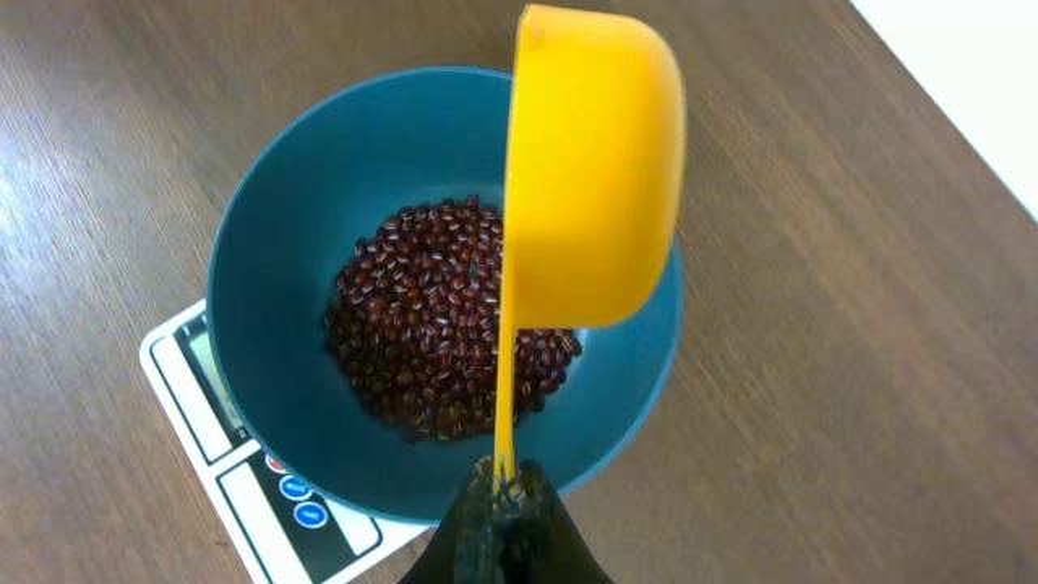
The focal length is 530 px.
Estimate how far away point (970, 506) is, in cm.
28.5
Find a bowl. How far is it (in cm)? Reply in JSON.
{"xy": [394, 146], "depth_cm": 23.2}
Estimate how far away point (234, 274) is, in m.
0.191
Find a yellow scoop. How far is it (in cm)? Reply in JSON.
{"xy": [596, 124], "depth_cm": 9.1}
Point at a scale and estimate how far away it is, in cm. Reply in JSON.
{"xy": [308, 542], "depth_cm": 24.1}
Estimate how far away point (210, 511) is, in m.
0.258
